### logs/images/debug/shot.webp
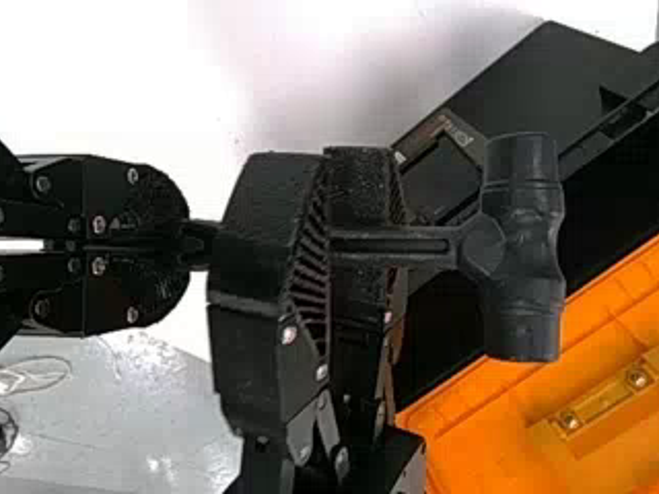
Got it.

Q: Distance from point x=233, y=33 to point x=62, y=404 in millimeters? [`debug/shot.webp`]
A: 1848 mm.
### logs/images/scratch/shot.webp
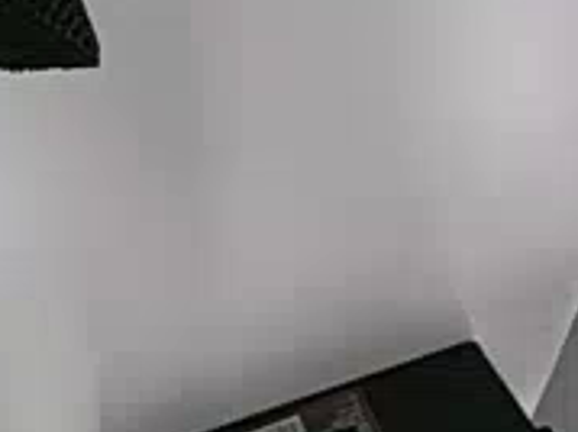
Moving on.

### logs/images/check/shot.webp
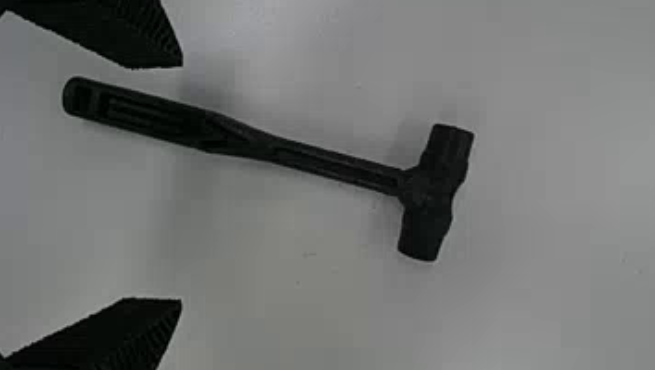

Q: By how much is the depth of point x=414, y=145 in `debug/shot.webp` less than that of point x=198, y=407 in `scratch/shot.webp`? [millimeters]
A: 151 mm.
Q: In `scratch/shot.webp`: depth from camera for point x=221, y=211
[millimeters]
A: 416 mm.
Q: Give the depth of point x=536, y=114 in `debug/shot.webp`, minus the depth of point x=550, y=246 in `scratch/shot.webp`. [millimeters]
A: -213 mm.
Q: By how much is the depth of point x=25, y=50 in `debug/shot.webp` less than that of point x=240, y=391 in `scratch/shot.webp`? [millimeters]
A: 283 mm.
